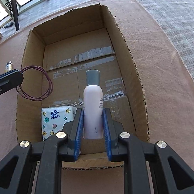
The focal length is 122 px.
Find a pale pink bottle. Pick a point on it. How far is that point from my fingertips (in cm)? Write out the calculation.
Where the fingertips would meet: pixel (93, 114), depth: about 12.9 cm
Pale pink bottle: pixel (93, 99), depth: about 11.7 cm
Ahead = object depth - fingertip depth = 11.7 - 12.9 = -1.2 cm
Right of the fingertips: about -0.1 cm
Down from the fingertips: about -1.8 cm
Total distance = sqrt(ahead^2 + right^2 + down^2) = sqrt((-1.2)^2 + (-0.1)^2 + (-1.8)^2) = 2.2 cm
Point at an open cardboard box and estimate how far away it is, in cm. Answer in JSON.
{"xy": [133, 66], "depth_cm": 14.0}
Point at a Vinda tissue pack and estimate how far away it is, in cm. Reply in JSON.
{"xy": [54, 119], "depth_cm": 16.2}
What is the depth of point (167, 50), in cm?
20.4
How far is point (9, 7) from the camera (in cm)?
35.6
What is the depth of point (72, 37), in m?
0.27
